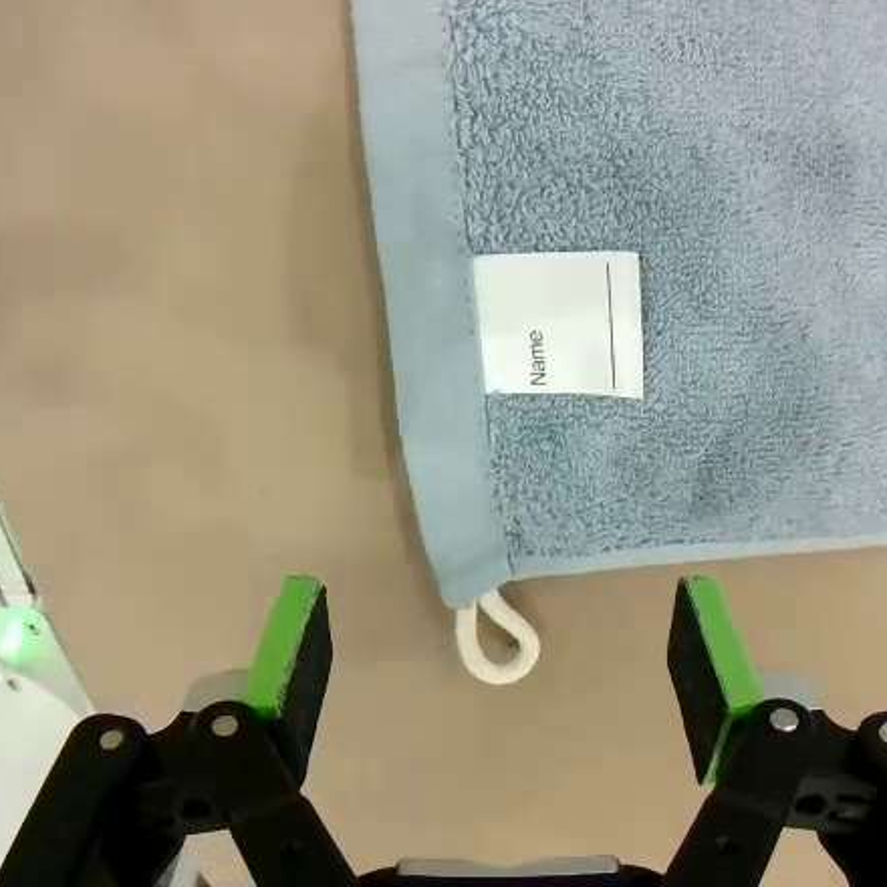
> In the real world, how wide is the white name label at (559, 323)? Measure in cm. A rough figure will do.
3 cm
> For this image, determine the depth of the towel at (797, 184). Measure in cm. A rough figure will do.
14 cm
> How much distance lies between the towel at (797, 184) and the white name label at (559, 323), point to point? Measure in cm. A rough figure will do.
6 cm
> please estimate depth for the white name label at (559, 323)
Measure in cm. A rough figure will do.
15 cm
